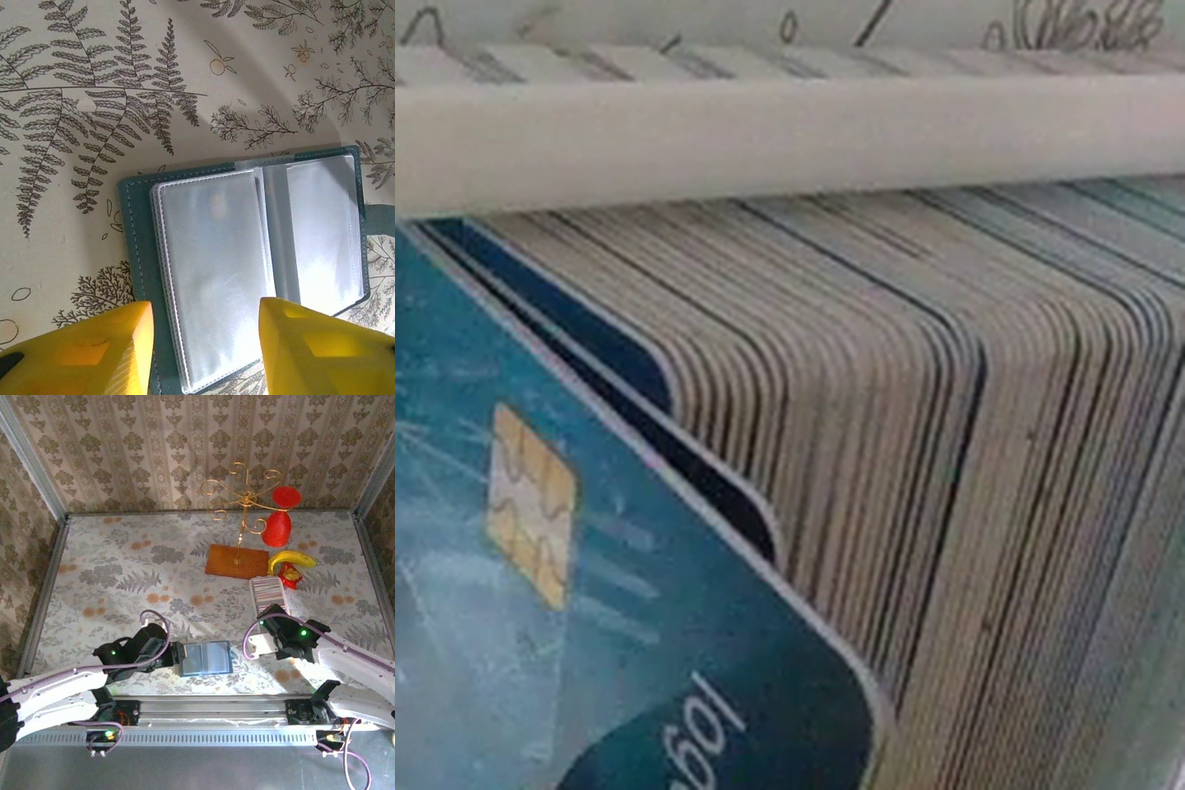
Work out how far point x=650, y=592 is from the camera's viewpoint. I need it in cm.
Approx. 7.5 centimetres
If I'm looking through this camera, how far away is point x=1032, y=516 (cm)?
Approx. 9.6 centimetres
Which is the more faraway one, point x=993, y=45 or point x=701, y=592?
Point x=993, y=45
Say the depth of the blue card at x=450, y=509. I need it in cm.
Approx. 9.1 centimetres
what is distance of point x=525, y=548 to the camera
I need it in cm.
Approx. 8.4 centimetres
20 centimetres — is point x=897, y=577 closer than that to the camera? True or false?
True
